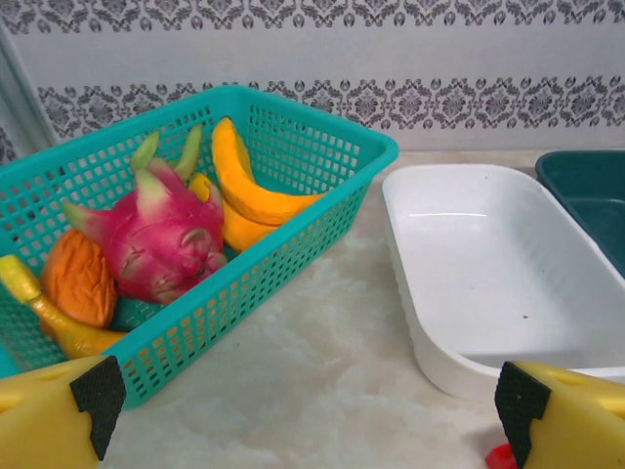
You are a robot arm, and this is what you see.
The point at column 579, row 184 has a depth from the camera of 17.6 in.
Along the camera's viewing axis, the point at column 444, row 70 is 19.3 in out.
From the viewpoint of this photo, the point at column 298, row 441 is 10.5 in away.
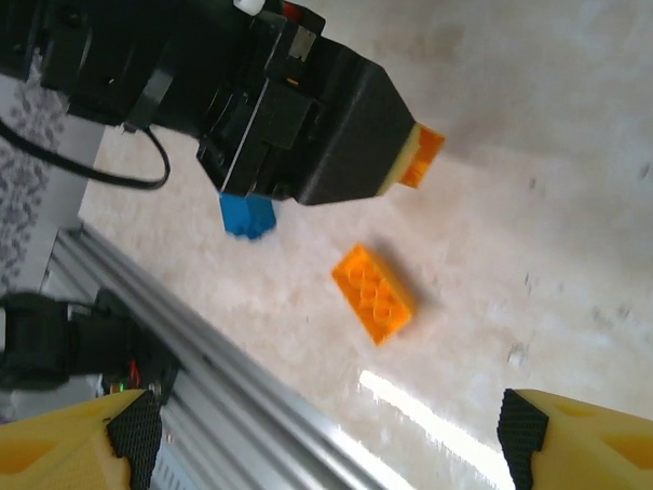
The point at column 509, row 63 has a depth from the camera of 10.4 in.
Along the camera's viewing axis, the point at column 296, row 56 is 5.6 in out.
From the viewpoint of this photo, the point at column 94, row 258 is 23.4 in away.
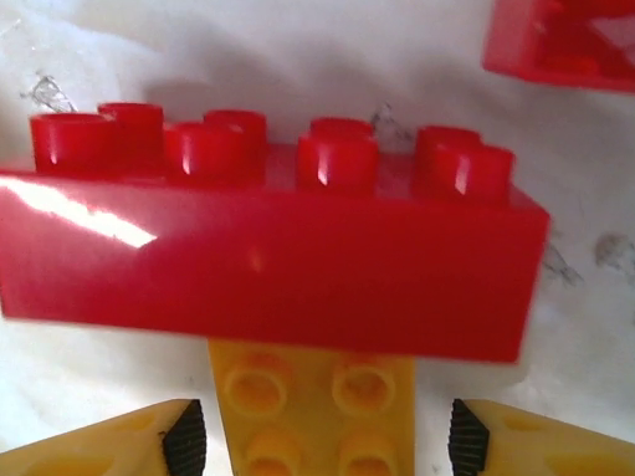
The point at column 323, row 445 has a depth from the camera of 3.1 in.
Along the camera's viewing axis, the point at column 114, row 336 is 3.9 in out.
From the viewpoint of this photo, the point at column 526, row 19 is 2.1 in away.
